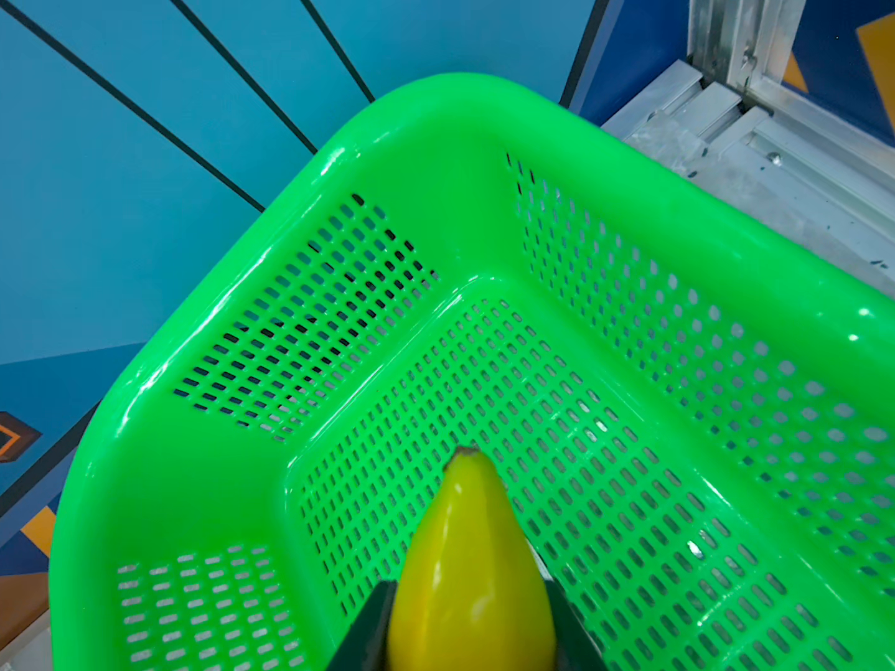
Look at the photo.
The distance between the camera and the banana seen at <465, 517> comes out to 3.2 inches.
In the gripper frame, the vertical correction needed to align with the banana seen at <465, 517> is 1.0 inches up.
